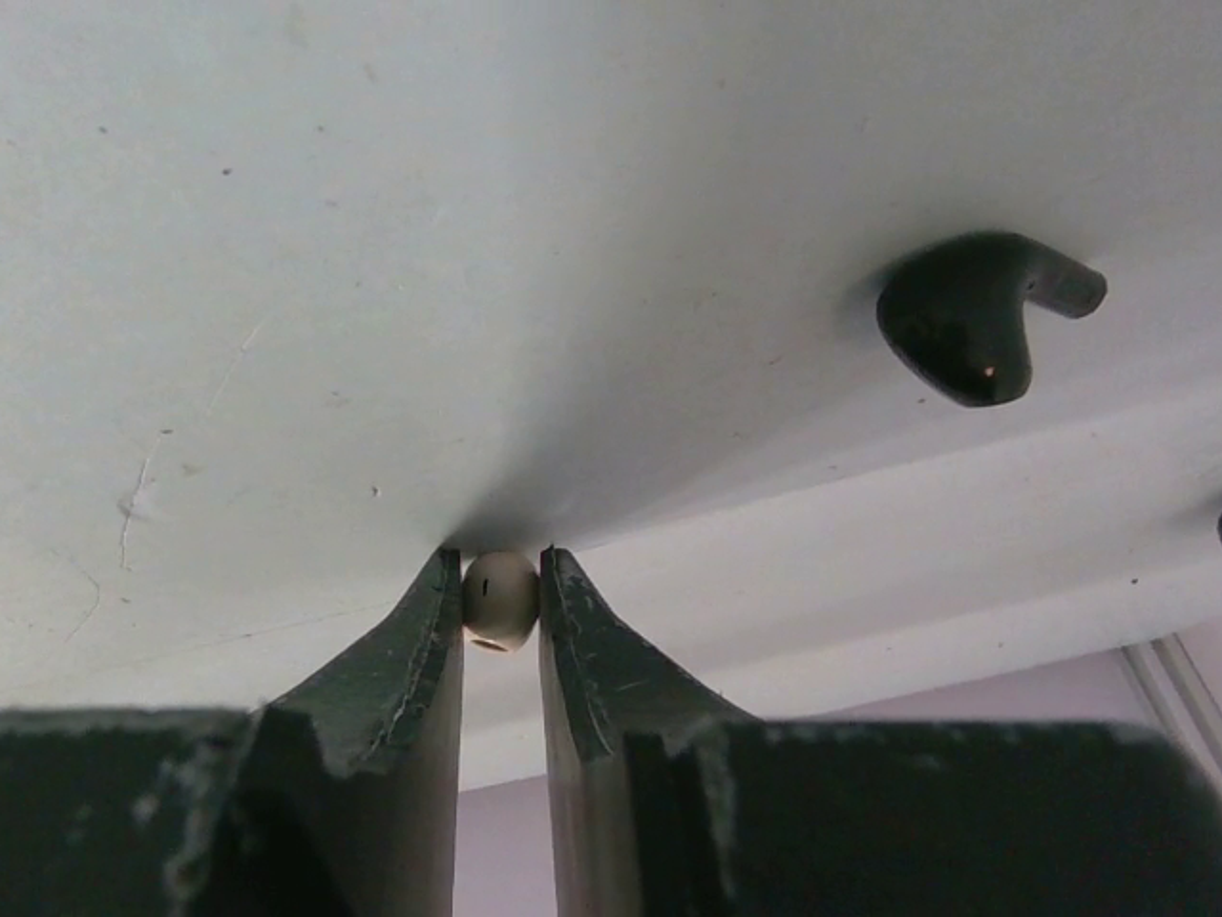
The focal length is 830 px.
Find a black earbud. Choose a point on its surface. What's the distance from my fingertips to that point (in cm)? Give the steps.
Where the fingertips would meet: pixel (502, 557), depth ≈ 14.9 cm
Black earbud: pixel (955, 291), depth ≈ 8.8 cm
Ahead = object depth - fingertip depth = 8.8 - 14.9 = -6.1 cm
Right of the fingertips ≈ 4.9 cm
Down from the fingertips ≈ -3.6 cm
Distance = √(ahead² + right² + down²) = √((-6.1)² + 4.9² + (-3.6)²) = 8.6 cm
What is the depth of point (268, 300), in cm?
7.8
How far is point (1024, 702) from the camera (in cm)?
58.7
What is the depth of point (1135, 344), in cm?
12.3
